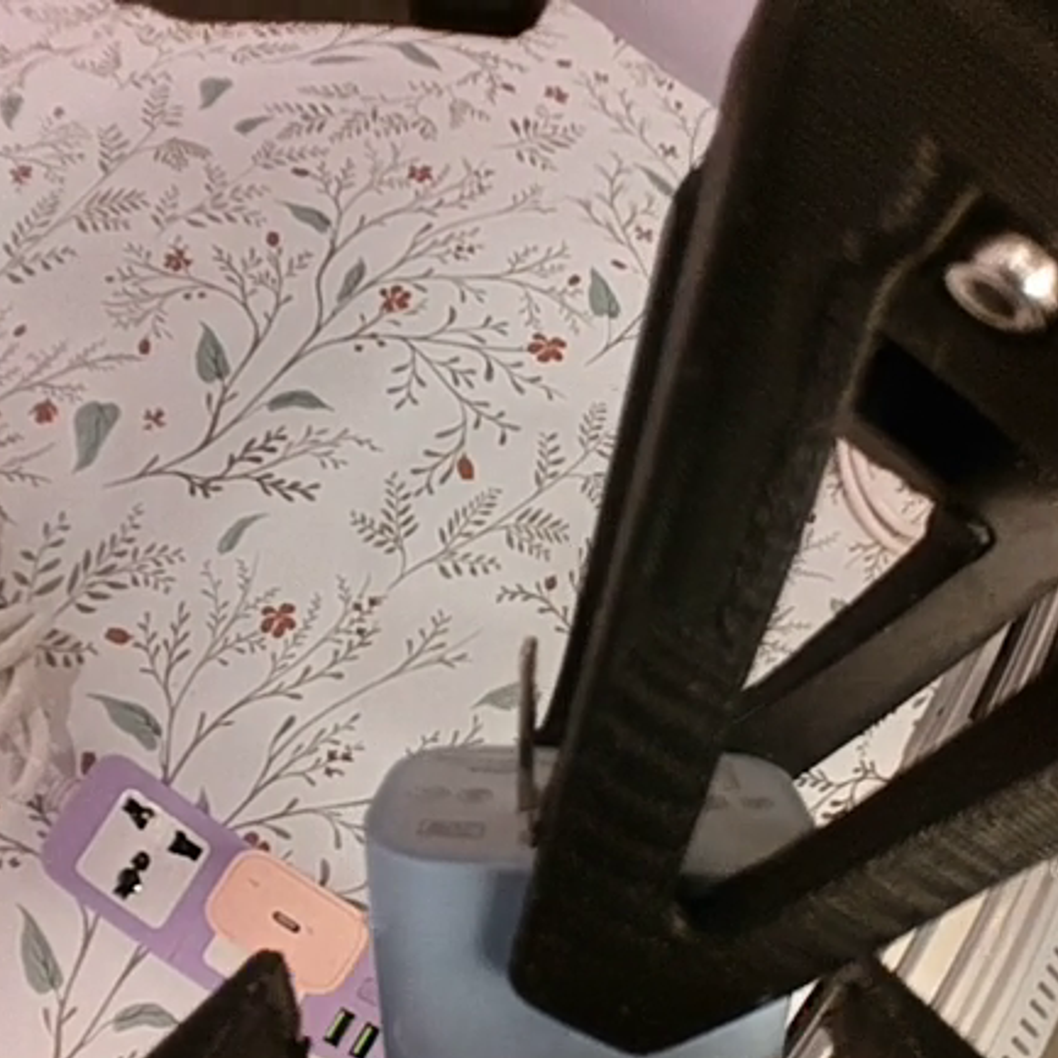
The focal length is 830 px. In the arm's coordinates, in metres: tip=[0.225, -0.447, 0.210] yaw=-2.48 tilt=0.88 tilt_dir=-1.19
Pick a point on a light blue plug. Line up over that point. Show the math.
Light blue plug: at (465, 1012)
Where the gripper would land: (564, 1004)
Gap right in the picture ≈ -0.018 m
Gap up in the picture ≈ 0.003 m
Picture right, in the arm's axes = (cos(yaw), sin(yaw)) = (cos(-2.48), sin(-2.48)) = (-0.789, -0.614)
Picture up, in the arm's axes = (-sin(yaw), cos(yaw)) = (0.614, -0.789)
Move = gap right × picture right + gap up × picture up = -0.018 × (-0.789, -0.614) + 0.003 × (0.614, -0.789) = (0.016, 0.009) m
New position = tip + move = (0.225, -0.447) + (0.016, 0.009) = (0.241, -0.438) m
Length of the move = √(0.016² + 0.009²) = 0.018 m
Lined up to begin with (within 0.02 m)? 0.018 < 0.02, so yes
